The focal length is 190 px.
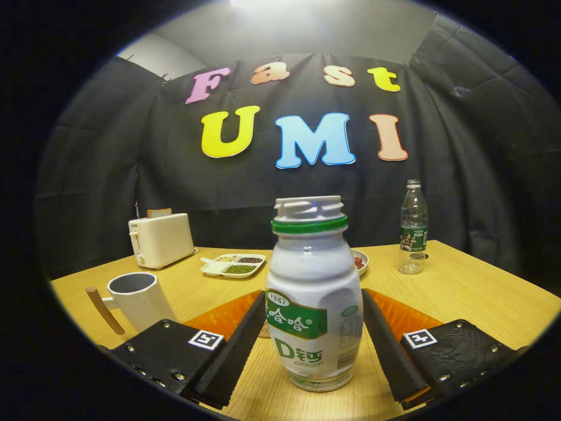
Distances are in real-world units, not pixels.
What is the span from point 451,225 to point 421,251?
1.774 feet

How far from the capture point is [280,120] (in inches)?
29.64

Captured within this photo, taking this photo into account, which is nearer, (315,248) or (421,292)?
(315,248)

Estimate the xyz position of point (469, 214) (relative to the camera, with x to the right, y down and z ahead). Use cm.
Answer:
(80.0, 1.0, 52.2)

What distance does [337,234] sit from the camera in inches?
3.75

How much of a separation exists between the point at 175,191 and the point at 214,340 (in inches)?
35.62

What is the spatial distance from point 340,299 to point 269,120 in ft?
2.78

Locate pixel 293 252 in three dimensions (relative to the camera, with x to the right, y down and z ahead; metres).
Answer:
(0.006, 0.025, 0.096)

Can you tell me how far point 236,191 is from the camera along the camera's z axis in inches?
30.55

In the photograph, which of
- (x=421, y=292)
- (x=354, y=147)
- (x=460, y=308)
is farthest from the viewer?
(x=354, y=147)

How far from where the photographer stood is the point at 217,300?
278 mm

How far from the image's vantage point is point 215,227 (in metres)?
0.79

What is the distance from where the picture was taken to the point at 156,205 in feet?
2.74

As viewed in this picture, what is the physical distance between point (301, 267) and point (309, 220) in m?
0.03

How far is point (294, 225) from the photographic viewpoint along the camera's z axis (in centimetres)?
9.3

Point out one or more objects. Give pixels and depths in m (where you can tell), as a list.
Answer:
- orange coaster (404, 316): 0.082 m
- wooden table (474, 292)
- clear water bottle (413, 228)
- white toaster (162, 240): 0.477 m
- white drink bottle (314, 304): 0.084 m
- white cup (138, 298)

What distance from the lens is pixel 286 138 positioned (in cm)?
74.9

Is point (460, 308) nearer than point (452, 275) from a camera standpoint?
Yes
